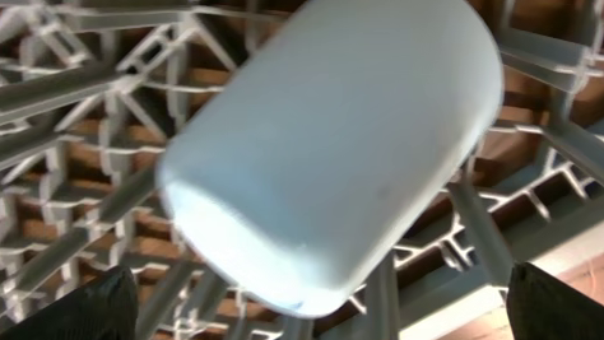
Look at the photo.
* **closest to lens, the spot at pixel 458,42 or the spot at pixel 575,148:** the spot at pixel 458,42
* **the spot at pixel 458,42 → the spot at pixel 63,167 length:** 230mm
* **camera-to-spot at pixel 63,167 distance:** 246mm
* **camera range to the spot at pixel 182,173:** 92mm
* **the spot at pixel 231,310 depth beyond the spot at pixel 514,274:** 174mm
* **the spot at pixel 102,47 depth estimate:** 215mm
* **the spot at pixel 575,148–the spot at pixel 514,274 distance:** 100mm
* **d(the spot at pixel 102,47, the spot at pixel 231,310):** 173mm
